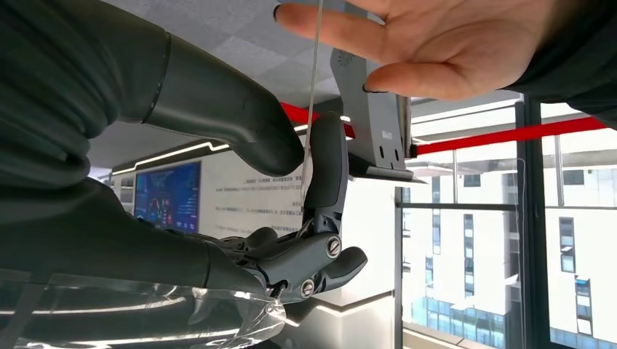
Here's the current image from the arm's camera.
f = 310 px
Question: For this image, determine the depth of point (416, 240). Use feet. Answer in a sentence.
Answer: The distance between the lens and point (416, 240) is 13.2 feet.

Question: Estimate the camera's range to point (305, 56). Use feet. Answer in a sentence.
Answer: Measured from the camera, point (305, 56) is 8.1 feet away.

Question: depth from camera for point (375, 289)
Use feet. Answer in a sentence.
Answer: Point (375, 289) lies at roughly 12.0 feet from the camera.

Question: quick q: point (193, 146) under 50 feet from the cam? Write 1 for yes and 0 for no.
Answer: 1

